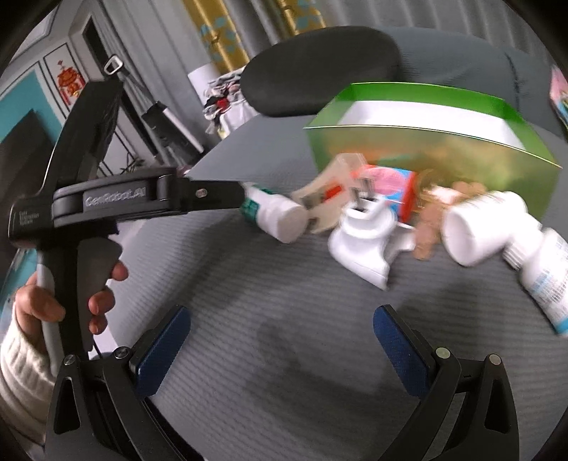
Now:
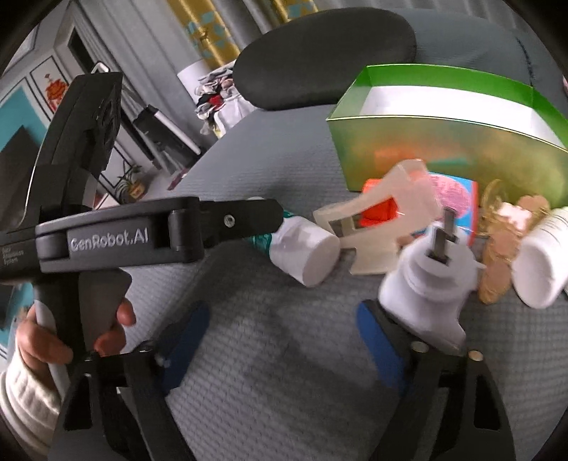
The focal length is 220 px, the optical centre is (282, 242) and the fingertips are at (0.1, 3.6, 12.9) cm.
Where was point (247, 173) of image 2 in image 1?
[240, 169]
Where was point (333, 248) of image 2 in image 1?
[301, 216]
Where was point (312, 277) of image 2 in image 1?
[286, 235]
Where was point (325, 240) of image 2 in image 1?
[293, 209]
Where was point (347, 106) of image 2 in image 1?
[325, 117]
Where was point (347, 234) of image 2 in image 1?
[312, 207]
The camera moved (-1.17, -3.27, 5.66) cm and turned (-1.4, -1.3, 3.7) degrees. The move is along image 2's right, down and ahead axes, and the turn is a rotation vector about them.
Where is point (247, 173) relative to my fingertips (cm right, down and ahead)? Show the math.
Same point in image 1: (240, 169)
Lens distortion: small
Corrected for the turn = (240, 169) rotated by (1.4, 1.3, -3.7) degrees = (240, 166)
Parallax in x = 240 - 247 = -7 px, too small to triangulate
Depth by eye ≈ 27.2 cm
Right of the camera ≈ -4.5 cm
Down from the camera ≈ -9.0 cm
Offset = (right, down, depth) - fingertips = (-4.5, -9.0, 27.2) - (0.1, 3.6, 12.9) = (-4.6, -12.6, 14.3) cm
Between the fingers? no
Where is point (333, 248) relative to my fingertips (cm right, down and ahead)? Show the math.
Same point in image 1: (301, 216)
Lens distortion: small
Corrected for the turn = (301, 216) rotated by (1.4, 1.3, -3.7) degrees = (304, 209)
Parallax in y = 209 - 248 = -39 px
Pixels from centre = 209 - 242 = -33 px
Depth = (focal length * move down - pixels from centre * move ahead) / parallax = (220 * (-3.27) - (-33) * 5.66) / (-39) = (-719.4 - (-186.78)) / (-39) = -532.62 / (-39) = 13.7 cm
Right of the camera = (x - centre x) * depth / focal length = (333 - 282) * 13.7 / 220 = 3.2 cm
Down from the camera = (y - centre y) * depth / focal length = (248 - 242) * 13.7 / 220 = 0.4 cm
Offset = (right, down, depth) - fingertips = (3.2, 0.4, 13.7) - (0.1, 3.6, 12.9) = (3.1, -3.2, 0.8) cm
Between the fingers? no
